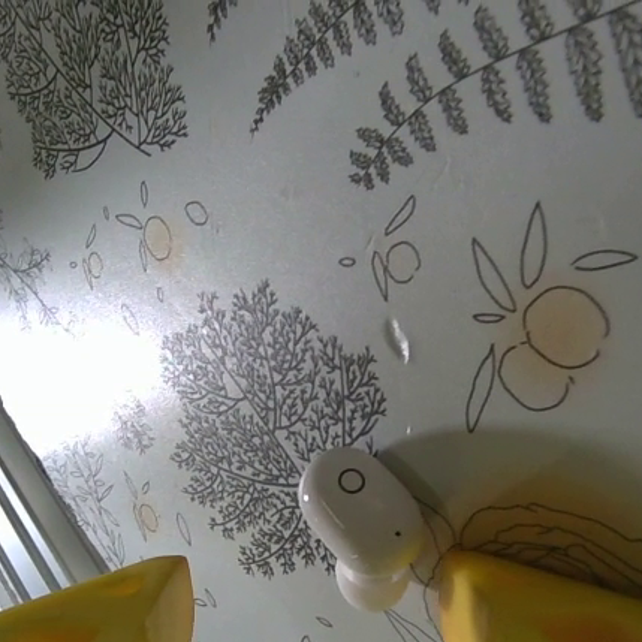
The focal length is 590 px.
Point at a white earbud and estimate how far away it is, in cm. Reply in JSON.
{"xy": [359, 509], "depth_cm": 9.1}
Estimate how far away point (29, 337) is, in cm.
16.8
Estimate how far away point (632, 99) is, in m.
0.063
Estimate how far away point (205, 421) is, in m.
0.125
